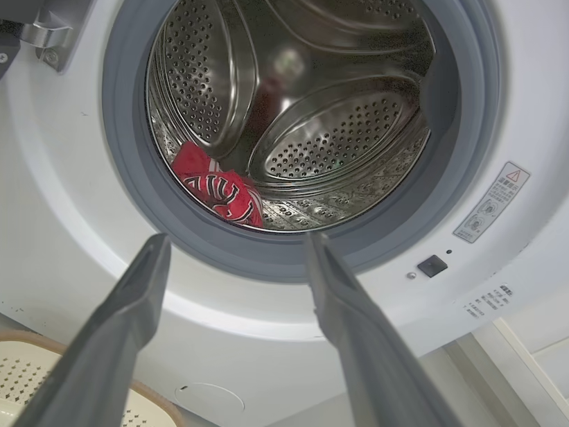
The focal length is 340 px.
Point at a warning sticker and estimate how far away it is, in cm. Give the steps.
Position in the image: (512, 177)
Endpoints: (464, 239), (519, 167)
Span in the image = sqrt((519 - 464)^2 + (239 - 167)^2) = 91 px
Actual span ≈ 8.1 cm
Depth = focal length * actual span / span in the image = 340 * 8.1 / 91 = 30.3 cm
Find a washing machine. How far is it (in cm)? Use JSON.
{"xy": [444, 118], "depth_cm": 31.1}
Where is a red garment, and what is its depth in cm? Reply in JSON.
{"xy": [226, 191], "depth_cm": 44.7}
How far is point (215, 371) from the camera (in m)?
0.488
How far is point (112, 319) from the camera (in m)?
0.079
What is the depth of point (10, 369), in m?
0.402
